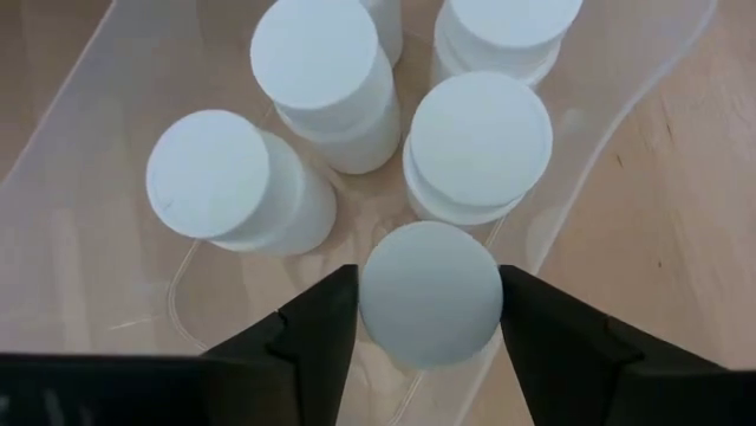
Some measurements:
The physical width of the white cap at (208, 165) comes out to 3.6 centimetres.
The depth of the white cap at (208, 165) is 10.4 centimetres.
